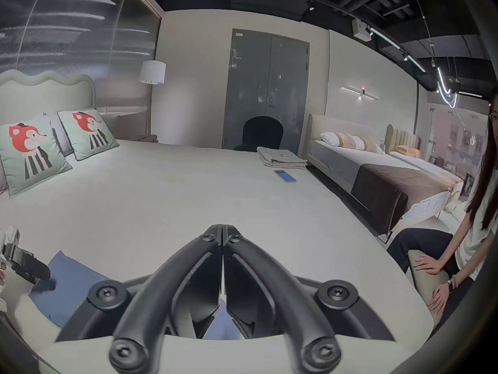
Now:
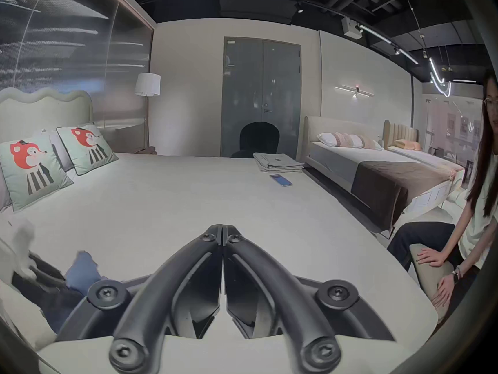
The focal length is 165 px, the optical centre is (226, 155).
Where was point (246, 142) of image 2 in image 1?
[249, 136]
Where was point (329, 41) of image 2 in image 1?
[338, 41]
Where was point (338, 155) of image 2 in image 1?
[340, 155]
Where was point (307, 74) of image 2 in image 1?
[314, 72]
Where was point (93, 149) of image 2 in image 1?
[94, 134]
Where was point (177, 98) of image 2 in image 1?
[181, 87]
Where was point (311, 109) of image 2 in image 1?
[316, 107]
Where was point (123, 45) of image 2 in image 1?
[130, 32]
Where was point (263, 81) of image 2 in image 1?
[269, 76]
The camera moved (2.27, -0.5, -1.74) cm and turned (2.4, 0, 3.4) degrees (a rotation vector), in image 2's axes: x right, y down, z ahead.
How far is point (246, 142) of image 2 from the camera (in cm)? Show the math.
Match in image 1: (249, 136)
Lens distortion: small
With the camera's turn undone = (249, 136) rotated by (-2.4, 0, -3.4) degrees = (248, 142)
Disparity in x = 248 - 246 = 2 px, too small to triangulate
Depth by eye ≈ 200.8 cm
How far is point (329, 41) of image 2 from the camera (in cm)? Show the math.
Match in image 1: (338, 41)
Lens distortion: too large to triangulate
Depth by eye ≈ 238.6 cm
